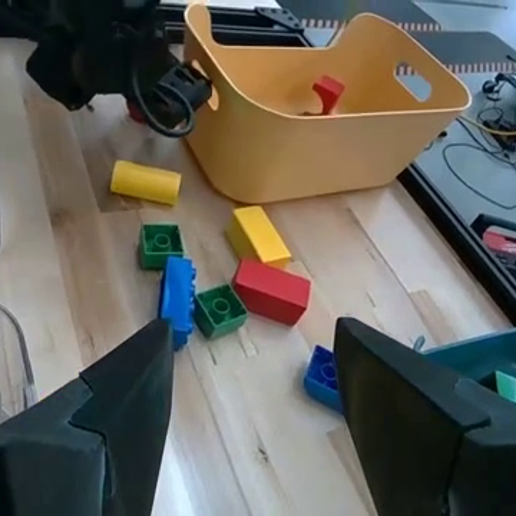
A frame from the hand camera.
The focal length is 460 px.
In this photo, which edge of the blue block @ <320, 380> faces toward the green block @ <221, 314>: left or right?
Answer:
Left
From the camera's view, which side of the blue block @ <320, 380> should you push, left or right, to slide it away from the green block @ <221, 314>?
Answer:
Left
